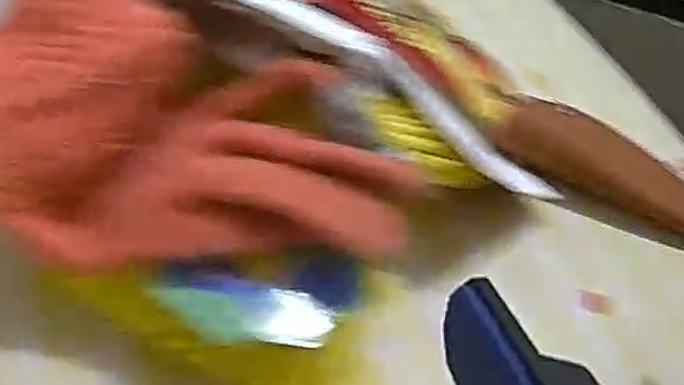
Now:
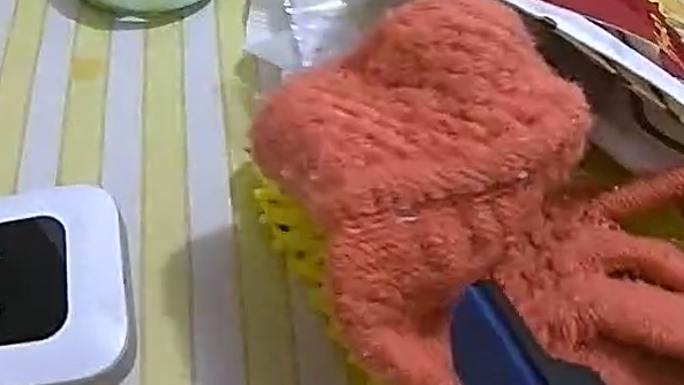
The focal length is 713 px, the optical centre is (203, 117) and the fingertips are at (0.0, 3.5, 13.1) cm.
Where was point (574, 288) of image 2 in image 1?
[185, 167]
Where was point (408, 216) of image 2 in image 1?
[18, 121]
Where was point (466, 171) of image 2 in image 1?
[63, 83]
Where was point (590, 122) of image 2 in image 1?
[192, 39]
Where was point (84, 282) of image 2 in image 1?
out of view
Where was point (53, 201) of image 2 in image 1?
out of view
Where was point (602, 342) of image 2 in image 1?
[209, 207]
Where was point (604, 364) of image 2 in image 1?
[208, 224]
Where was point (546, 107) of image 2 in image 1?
[137, 29]
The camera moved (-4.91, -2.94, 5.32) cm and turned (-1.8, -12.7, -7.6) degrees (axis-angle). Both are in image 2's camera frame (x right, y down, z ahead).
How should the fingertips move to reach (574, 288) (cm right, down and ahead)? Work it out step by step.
Same point in image 1: (185, 167)
Lens distortion: too large to triangulate
Estimated depth ≈ 13.7 cm
Right of the camera ≈ 8.1 cm
Down from the camera ≈ 3.7 cm
Offset = (right, down, depth) − fingertips = (8.1, 3.7, 13.7) − (0.0, 3.5, 13.1) = (8.1, 0.2, 0.6) cm
If I closed now, would that point be between the fingertips? no
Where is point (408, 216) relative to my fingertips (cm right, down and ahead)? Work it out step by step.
Same point in image 1: (18, 121)
Lens distortion: small
Without the rotation = (18, 121) rotated by (1.8, 12.7, 7.6) degrees = (182, 85)
Shift in x = 182 − 408 = -226 px
Pixels from centre = 182 − 203 = -21 px
Depth = (focal length × move right − pixels from centre × move ahead) / shift = (713 × (-4.91) − (-21) × 5.32) / (-226) = (-3500.83 − (-111.72)) / (-226) = -3389.11 / (-226) = 15.0 cm
Right of the camera ≈ 4.5 cm
Down from the camera ≈ 2.2 cm
Offset = (right, down, depth) − fingertips = (4.5, 2.2, 15.0) − (0.0, 3.5, 13.1) = (4.5, -1.3, 1.9) cm
If I closed now, would that point be between the fingertips? no
